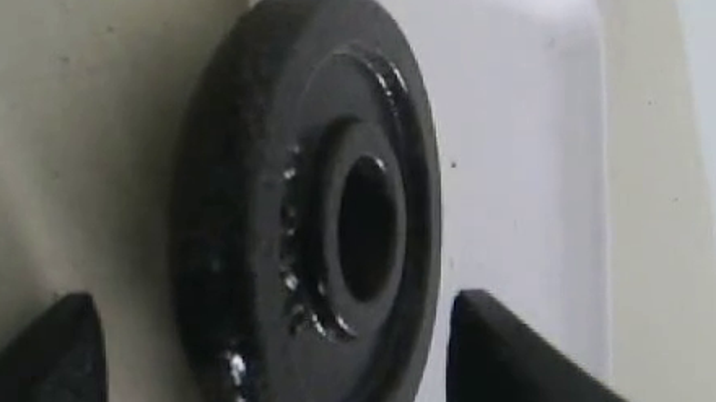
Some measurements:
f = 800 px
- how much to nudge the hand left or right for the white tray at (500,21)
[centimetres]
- right: 7.4cm
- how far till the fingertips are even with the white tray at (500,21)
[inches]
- 6.0in
